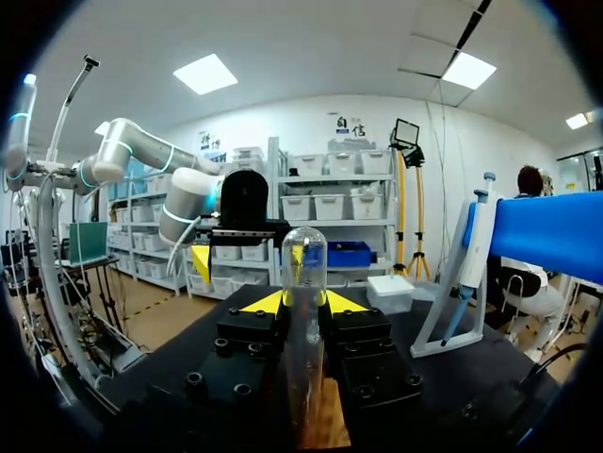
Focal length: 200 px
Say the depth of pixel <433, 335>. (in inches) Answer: Pixel <433, 335> is at a depth of 11.7 in.
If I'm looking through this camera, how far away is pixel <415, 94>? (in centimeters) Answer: Measured from the camera, pixel <415, 94> is 201.2 cm away.
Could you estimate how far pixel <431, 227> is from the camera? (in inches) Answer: Looking through the camera, pixel <431, 227> is about 83.1 in away.
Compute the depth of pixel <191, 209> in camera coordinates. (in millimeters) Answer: Relative to the camera, pixel <191, 209> sits at a depth of 359 mm.
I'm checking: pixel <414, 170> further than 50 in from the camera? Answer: yes
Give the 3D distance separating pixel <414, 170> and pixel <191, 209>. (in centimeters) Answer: The Euclidean distance from pixel <414, 170> to pixel <191, 209> measures 242.2 cm.
